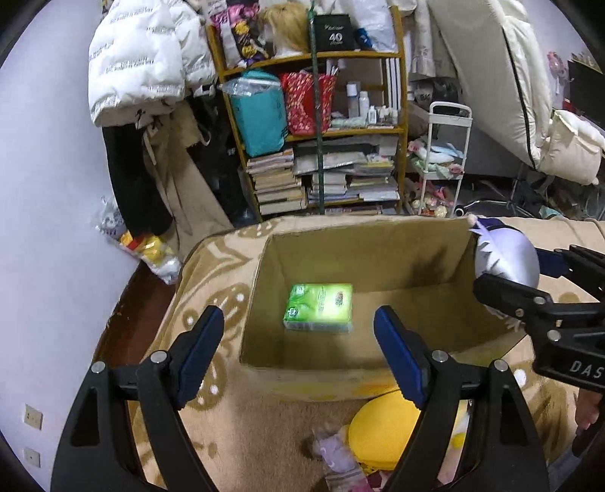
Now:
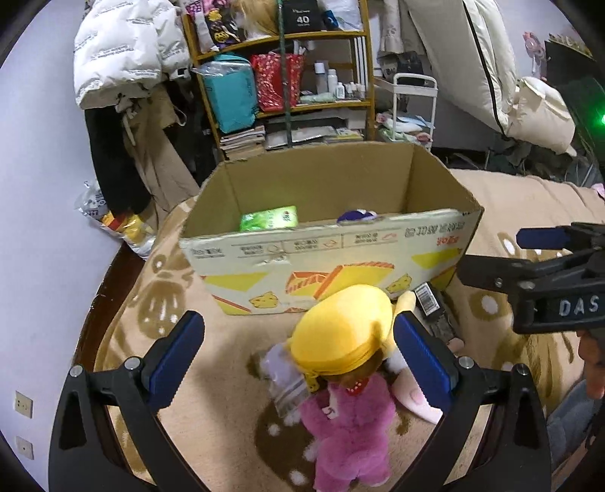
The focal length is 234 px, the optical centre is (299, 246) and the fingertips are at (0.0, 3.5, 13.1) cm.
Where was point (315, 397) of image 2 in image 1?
[367, 480]
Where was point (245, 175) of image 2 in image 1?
[295, 250]
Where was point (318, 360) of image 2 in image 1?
[380, 460]
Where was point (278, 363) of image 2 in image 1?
[335, 454]
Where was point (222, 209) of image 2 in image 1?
[271, 289]
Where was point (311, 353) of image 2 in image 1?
[373, 453]
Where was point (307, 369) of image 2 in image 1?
[368, 465]
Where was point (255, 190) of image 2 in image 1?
[305, 264]
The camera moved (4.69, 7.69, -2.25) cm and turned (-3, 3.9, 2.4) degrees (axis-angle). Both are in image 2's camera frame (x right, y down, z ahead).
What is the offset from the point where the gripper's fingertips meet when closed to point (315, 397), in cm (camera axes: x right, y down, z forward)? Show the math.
Match in image 1: (367, 480)
Lens distortion: too large to triangulate
Estimated depth ≈ 15.4 cm
Right of the camera ≈ 1.2 cm
Down from the camera ≈ 11.7 cm
From the fingertips = (right, down, depth) - fingertips = (1.2, 11.7, 15.4) - (0.0, 3.5, 13.1) = (1.2, 8.2, 2.3) cm
If I closed now, would that point be between the fingertips? no
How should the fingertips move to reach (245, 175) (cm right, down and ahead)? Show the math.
Match in image 1: (295, 250)
Lens distortion: small
With the camera's turn undone = (295, 250) rotated by (3, -3.9, -2.4) degrees = (279, 238)
Shift in y = 238 - 175 = 63 px
Pixels from centre = 238 - 246 = -8 px
Depth = (focal length × move down - pixels from centre × move ahead) / shift = (234 × 7.69 - (-8) × (-2.25)) / 63 = (1799.46 - 18) / 63 = 1781.46 / 63 = 28.3 cm
Right of the camera ≈ -6.9 cm
Down from the camera ≈ -9.1 cm
From the fingertips = (right, down, depth) - fingertips = (-6.9, -9.1, 28.3) - (0.0, 3.5, 13.1) = (-6.9, -12.6, 15.2) cm
If I closed now, would that point be between the fingertips? no
